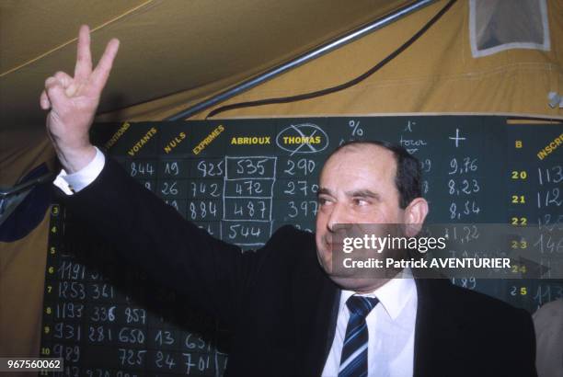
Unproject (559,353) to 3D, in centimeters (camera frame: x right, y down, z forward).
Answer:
(110, 65, 167)

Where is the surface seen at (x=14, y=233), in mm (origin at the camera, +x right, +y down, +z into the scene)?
(-1648, 275, 2619)

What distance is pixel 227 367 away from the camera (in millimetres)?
1283

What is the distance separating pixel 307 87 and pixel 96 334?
1.76 meters

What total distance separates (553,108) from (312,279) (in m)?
1.68

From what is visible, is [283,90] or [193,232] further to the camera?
[283,90]

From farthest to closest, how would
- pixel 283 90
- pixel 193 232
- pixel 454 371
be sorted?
pixel 283 90
pixel 193 232
pixel 454 371

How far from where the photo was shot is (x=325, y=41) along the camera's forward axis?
240cm

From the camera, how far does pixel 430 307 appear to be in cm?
123

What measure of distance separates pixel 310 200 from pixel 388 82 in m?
0.80

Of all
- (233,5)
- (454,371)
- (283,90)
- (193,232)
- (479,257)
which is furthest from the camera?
(283,90)

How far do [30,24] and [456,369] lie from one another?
5.34ft

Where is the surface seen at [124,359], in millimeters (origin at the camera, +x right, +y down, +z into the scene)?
(-807, 878, 2184)

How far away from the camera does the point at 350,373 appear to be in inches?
45.3

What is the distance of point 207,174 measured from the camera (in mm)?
2273

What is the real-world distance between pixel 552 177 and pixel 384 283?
4.32ft

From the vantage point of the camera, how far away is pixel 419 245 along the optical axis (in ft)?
6.10

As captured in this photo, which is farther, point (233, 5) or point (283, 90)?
point (283, 90)

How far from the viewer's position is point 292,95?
2426 mm

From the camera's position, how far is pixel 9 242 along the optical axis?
2617 mm

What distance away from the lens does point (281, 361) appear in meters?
1.22

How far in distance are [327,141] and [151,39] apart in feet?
3.17

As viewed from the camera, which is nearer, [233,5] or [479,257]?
[233,5]
